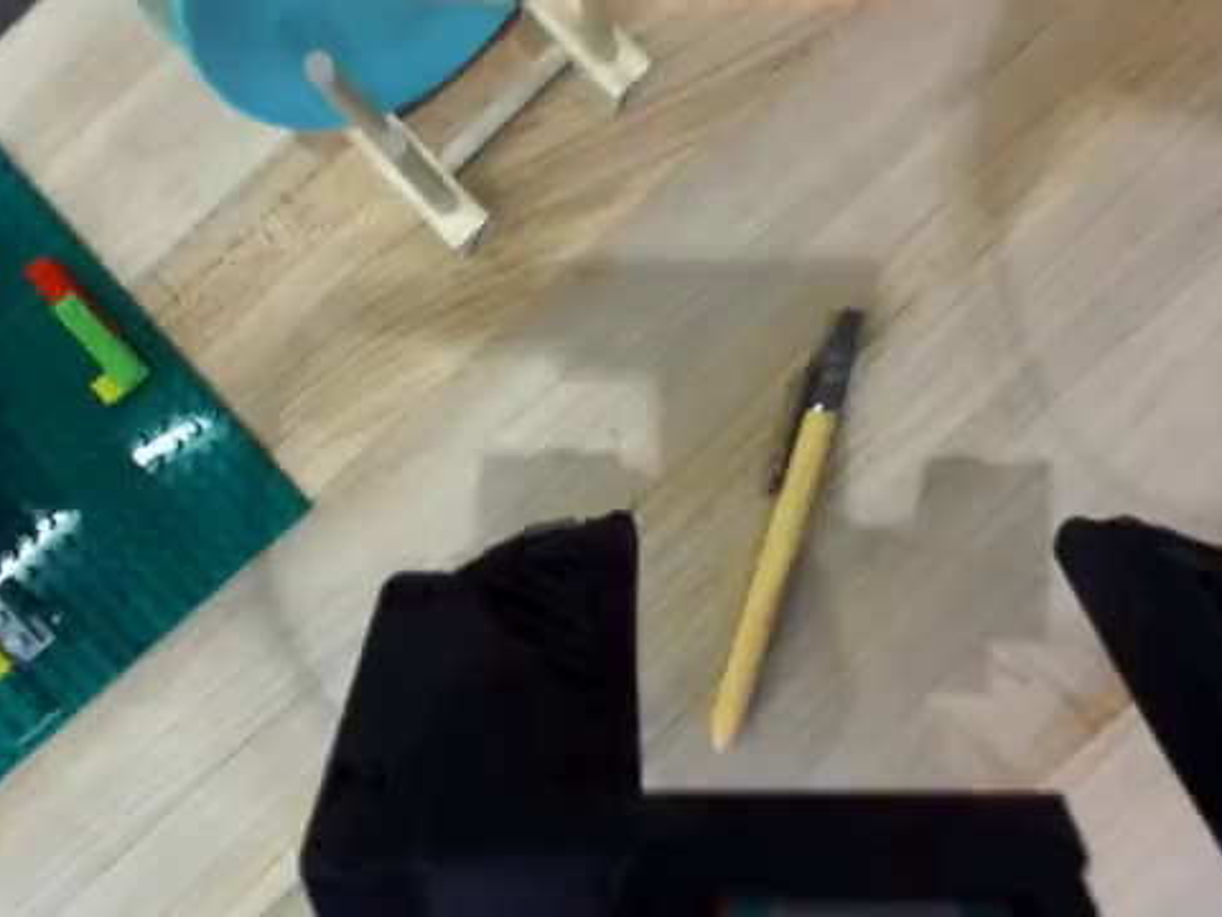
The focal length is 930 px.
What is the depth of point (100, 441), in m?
0.300
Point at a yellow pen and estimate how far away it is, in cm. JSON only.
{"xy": [795, 482], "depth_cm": 29.1}
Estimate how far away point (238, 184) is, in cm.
30.0
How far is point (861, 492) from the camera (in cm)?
30.0
